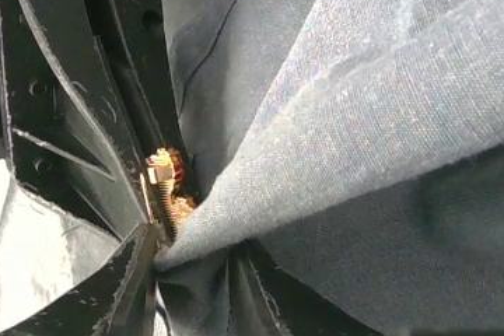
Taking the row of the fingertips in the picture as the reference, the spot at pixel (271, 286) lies below it.
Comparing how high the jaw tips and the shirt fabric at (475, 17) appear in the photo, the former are lower.
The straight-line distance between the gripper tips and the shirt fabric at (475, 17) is 8.9 centimeters.
